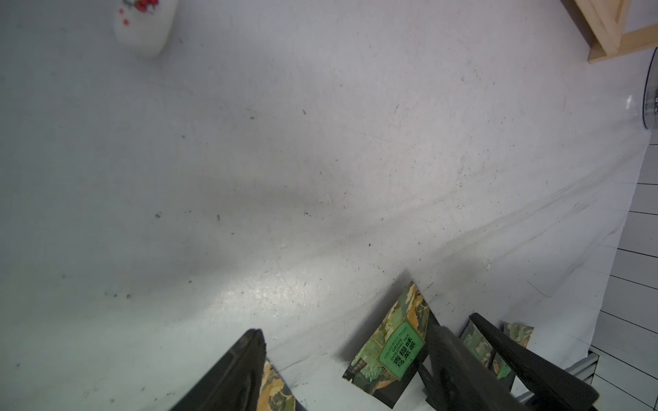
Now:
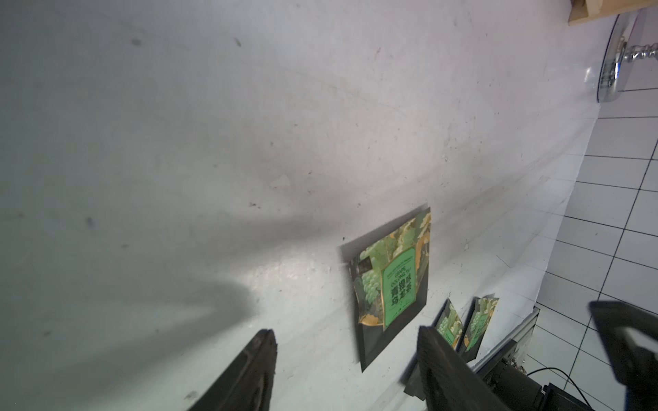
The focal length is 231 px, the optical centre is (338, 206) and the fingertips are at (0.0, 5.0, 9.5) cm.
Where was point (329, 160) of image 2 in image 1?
[359, 184]
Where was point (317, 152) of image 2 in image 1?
[350, 178]
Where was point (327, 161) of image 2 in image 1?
[358, 185]
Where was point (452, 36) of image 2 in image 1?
[460, 88]
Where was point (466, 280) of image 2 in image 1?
[491, 301]
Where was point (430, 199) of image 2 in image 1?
[447, 218]
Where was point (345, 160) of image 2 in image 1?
[371, 184]
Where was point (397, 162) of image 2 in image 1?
[414, 186]
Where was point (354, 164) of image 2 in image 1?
[378, 188]
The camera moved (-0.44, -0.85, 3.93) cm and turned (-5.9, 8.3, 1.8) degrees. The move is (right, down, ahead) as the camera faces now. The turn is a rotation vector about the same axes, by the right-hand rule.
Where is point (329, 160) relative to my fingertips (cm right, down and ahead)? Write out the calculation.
In image 1: (359, 184)
Lens distortion: small
With the camera's turn undone = (359, 184) rotated by (5.9, -8.3, -1.8) degrees = (324, 160)
Shift in x = 324 − 329 = -5 px, too small to triangulate
Depth ≈ 10.9 cm
Right of the camera ≈ -0.4 cm
Down from the camera ≈ -2.0 cm
From the fingertips = (right, down, depth) − fingertips = (-0.4, -2.0, 10.9) − (0.0, 5.0, 9.5) = (-0.4, -7.0, 1.4) cm
Between the fingers? no
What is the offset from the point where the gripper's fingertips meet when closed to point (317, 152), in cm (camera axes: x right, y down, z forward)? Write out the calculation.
In image 1: (350, 178)
Lens distortion: small
With the camera's turn undone = (350, 178) rotated by (5.9, -8.3, -1.8) degrees = (315, 153)
Shift in x = 315 − 317 = -2 px, too small to triangulate
Depth ≈ 10.4 cm
Right of the camera = (x − centre x) × depth ÷ focal length = (317 − 338) × 10.4 ÷ 231 = -0.9 cm
Down from the camera = (y − centre y) × depth ÷ focal length = (152 − 206) × 10.4 ÷ 231 = -2.4 cm
From the fingertips = (right, down, depth) − fingertips = (-0.9, -2.4, 10.4) − (0.0, 5.0, 9.5) = (-0.9, -7.4, 0.9) cm
Between the fingers? no
